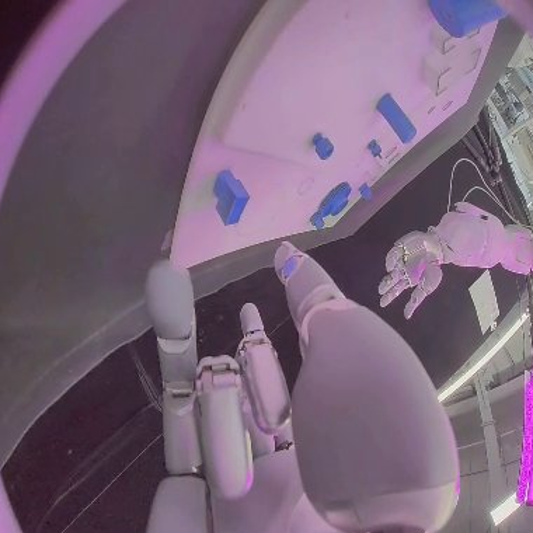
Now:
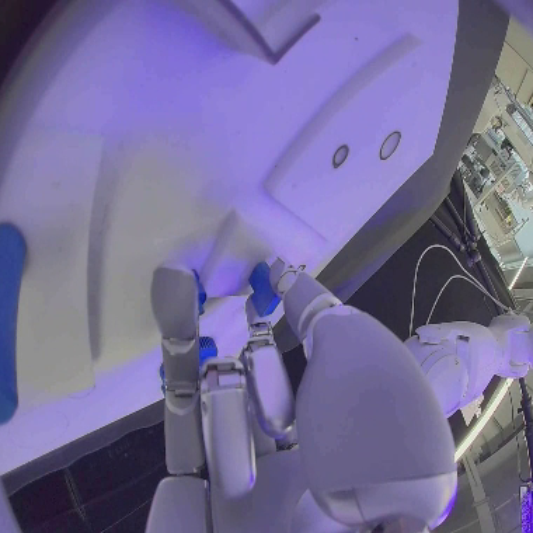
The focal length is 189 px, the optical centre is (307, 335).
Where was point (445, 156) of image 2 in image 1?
[473, 102]
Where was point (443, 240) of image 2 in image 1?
[471, 158]
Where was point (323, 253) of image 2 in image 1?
[400, 151]
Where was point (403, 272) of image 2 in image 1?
[435, 181]
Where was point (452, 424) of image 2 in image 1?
[470, 329]
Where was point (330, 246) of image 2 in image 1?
[404, 148]
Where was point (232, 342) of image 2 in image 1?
hidden
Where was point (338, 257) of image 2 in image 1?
[403, 156]
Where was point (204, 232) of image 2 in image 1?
[380, 128]
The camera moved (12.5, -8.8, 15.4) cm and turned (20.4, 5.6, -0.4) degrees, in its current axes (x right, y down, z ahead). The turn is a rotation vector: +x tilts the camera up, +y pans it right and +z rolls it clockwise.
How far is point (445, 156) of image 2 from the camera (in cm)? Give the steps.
Same point in image 1: (473, 102)
Lens distortion: too large to triangulate
Depth by eye ~ 19.1 cm
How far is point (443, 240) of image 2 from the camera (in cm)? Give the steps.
Same point in image 1: (471, 158)
Lens distortion: too large to triangulate
Depth by eye ~ 55.3 cm
